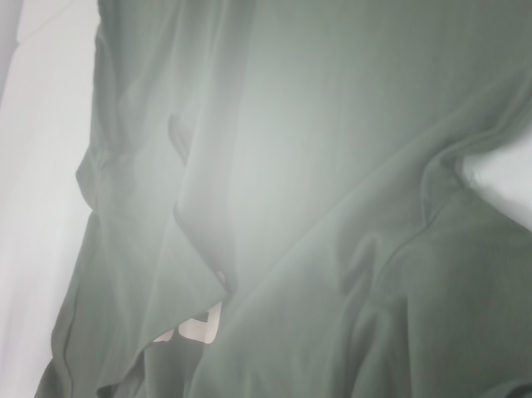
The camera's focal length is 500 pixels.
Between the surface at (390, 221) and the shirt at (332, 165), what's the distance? The segment joining the surface at (390, 221) and the shirt at (332, 165) has a length of 5.8 cm.
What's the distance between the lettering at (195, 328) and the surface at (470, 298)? The distance of the lettering at (195, 328) from the surface at (470, 298) is about 18.5 cm.
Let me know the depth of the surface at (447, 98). From the lens, the surface at (447, 98) is about 24.3 cm away.
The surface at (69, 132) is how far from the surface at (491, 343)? distance from the surface at (491, 343) to the surface at (69, 132) is roughly 54.7 cm
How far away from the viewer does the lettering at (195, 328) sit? From the viewpoint of this photo, the lettering at (195, 328) is 33.3 cm away.
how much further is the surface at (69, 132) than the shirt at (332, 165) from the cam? Behind the shirt at (332, 165), at a greater camera distance, sits the surface at (69, 132), by 33.0 cm.
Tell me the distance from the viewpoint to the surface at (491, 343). The distance from the camera to the surface at (491, 343) is 20.3 cm.
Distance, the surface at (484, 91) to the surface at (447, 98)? In the real scene, the surface at (484, 91) and the surface at (447, 98) are separated by 1.9 cm, point to point.
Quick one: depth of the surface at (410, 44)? Relative to the camera, the surface at (410, 44) sits at a depth of 26.6 cm.
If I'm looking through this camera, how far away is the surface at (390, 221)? Measured from the camera, the surface at (390, 221) is 24.0 cm away.
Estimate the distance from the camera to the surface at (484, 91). The camera is separated from the surface at (484, 91) by 22.7 cm.
